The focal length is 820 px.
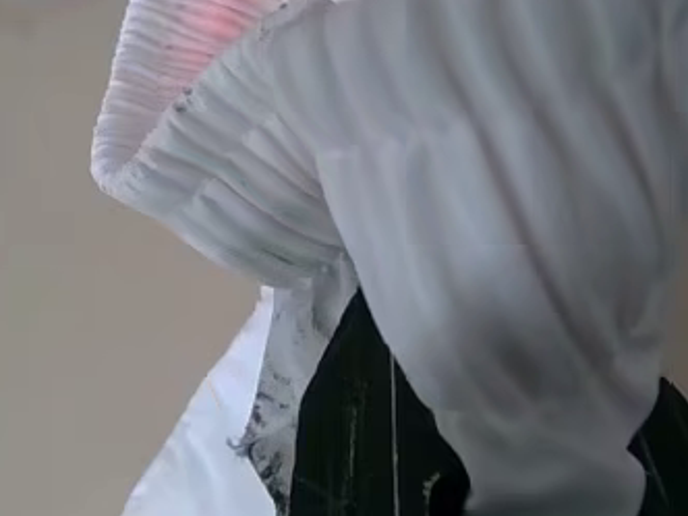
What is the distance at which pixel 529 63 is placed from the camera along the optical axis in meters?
0.07

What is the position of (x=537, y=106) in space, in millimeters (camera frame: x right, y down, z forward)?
(16, -12, 65)

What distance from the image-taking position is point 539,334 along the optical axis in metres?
0.07

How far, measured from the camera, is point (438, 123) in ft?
0.22

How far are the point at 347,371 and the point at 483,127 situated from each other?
25mm

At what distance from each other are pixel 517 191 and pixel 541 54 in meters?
0.01

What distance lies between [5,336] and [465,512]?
0.42 meters

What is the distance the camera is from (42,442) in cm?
41.1

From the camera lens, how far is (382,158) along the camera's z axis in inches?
2.75

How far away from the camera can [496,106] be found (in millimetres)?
66

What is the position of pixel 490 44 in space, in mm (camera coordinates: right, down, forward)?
(12, -17, 65)

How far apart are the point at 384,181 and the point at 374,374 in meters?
0.02

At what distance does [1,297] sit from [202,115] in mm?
394

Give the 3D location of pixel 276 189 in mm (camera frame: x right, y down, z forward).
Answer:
(-8, -8, 94)

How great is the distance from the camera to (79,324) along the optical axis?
1.364 ft

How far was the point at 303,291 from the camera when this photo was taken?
106 millimetres

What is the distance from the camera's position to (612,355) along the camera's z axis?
68mm
